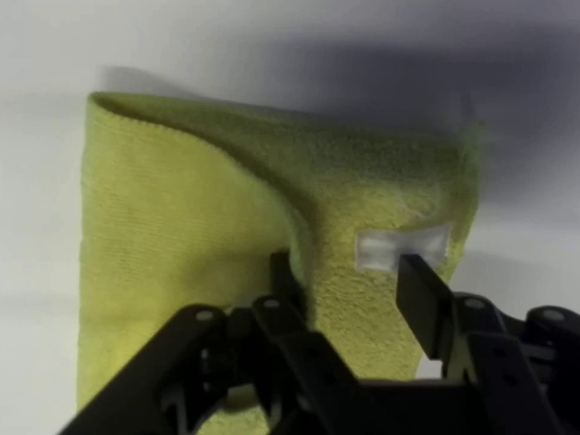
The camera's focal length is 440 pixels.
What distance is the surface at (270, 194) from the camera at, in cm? 16.2 cm
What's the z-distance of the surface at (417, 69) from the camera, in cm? 15.5 cm
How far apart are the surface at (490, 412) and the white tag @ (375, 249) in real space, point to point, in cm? 9.8 cm
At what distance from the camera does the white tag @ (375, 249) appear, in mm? 175 mm
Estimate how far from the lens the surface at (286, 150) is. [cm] 16.3 cm
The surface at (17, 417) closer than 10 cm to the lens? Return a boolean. false
